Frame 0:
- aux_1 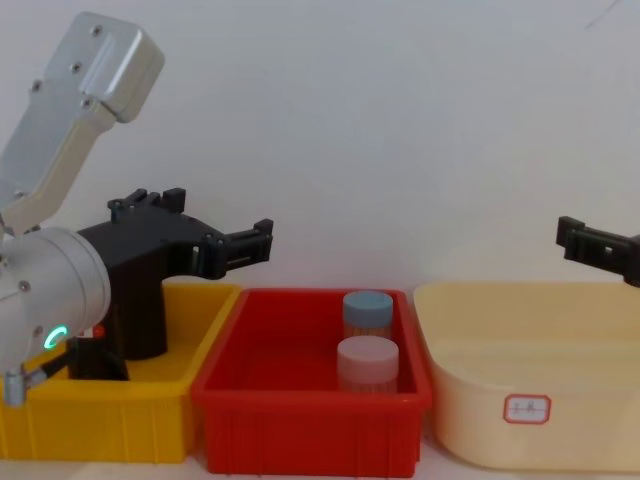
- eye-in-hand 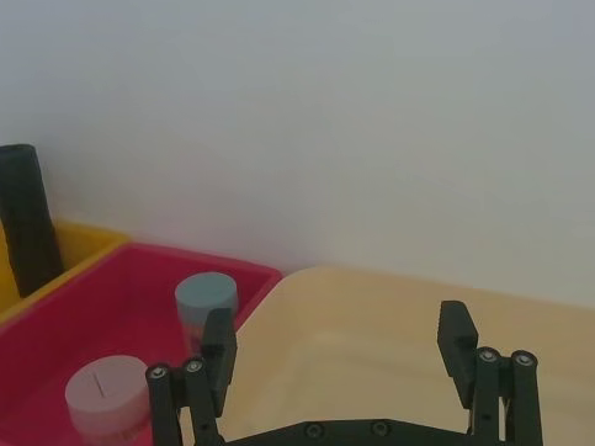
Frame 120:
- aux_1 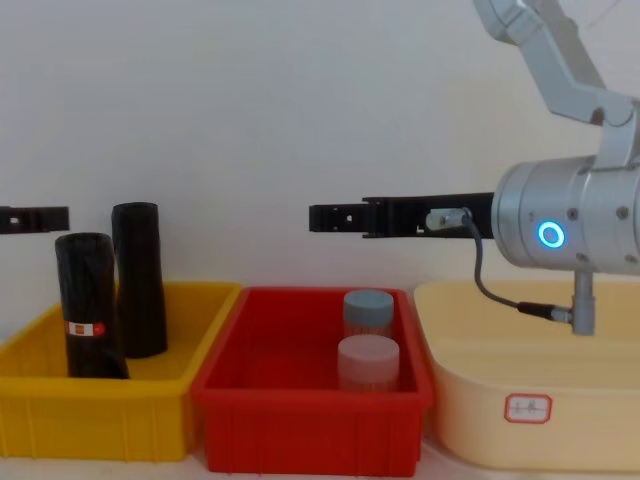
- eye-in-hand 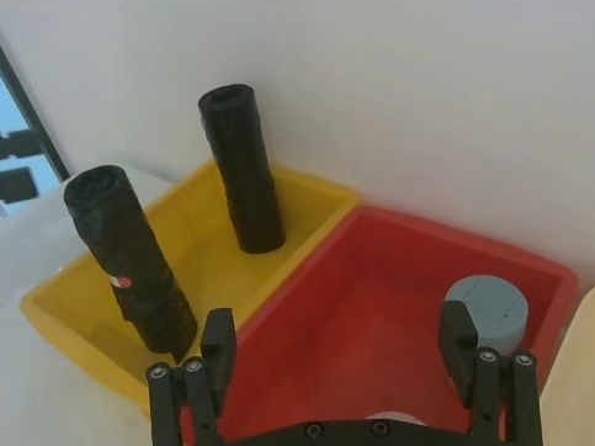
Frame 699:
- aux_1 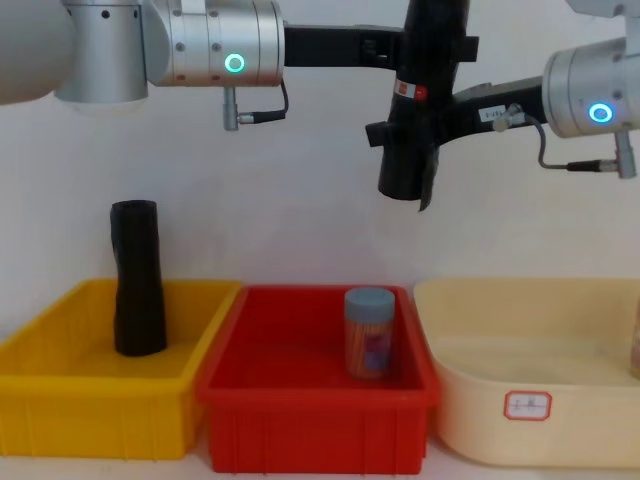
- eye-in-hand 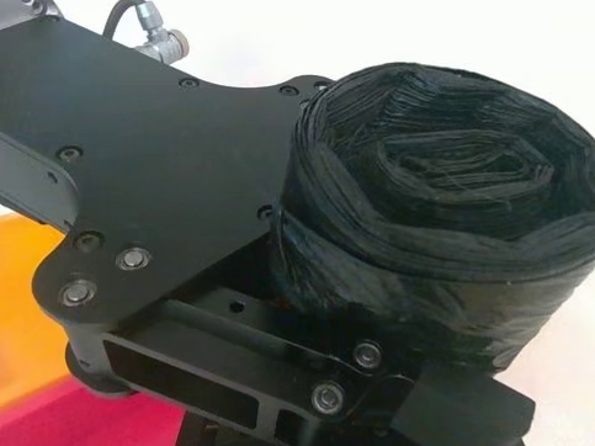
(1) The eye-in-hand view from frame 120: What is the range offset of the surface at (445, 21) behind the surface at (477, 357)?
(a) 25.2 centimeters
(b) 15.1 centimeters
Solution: (b) 15.1 centimeters
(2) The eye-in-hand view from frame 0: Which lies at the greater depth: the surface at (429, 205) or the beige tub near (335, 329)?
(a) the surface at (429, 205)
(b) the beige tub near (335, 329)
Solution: (b) the beige tub near (335, 329)
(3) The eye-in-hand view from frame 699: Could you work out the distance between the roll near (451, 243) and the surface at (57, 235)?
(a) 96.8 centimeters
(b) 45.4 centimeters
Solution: (b) 45.4 centimeters
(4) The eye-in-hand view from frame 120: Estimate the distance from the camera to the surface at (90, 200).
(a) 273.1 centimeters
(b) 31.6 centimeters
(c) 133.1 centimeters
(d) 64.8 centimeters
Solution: (b) 31.6 centimeters
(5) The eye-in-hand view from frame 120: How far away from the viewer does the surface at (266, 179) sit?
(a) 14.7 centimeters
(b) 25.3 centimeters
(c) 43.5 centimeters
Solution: (c) 43.5 centimeters
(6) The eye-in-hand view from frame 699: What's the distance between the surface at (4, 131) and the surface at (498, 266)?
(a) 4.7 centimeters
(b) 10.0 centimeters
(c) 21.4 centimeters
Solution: (b) 10.0 centimeters
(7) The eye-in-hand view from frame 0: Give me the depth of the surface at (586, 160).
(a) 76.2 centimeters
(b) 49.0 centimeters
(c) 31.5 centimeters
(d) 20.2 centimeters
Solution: (c) 31.5 centimeters
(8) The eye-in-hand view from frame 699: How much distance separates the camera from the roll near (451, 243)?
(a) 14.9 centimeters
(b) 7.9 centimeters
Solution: (b) 7.9 centimeters
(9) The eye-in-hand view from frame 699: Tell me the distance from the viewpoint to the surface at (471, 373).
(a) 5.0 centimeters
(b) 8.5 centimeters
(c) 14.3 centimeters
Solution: (b) 8.5 centimeters
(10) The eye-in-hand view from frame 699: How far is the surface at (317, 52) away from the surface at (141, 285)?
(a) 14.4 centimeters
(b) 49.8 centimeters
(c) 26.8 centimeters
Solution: (c) 26.8 centimeters
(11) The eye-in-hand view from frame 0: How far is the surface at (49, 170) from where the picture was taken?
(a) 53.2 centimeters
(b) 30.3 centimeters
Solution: (a) 53.2 centimeters
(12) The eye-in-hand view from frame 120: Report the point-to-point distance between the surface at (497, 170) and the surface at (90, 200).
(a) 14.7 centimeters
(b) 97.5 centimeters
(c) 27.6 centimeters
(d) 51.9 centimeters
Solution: (c) 27.6 centimeters
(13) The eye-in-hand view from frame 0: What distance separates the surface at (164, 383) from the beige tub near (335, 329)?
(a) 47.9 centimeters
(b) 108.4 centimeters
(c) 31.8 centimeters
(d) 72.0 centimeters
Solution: (c) 31.8 centimeters
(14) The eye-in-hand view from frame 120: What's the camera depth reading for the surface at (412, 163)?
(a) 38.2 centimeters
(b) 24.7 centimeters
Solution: (a) 38.2 centimeters
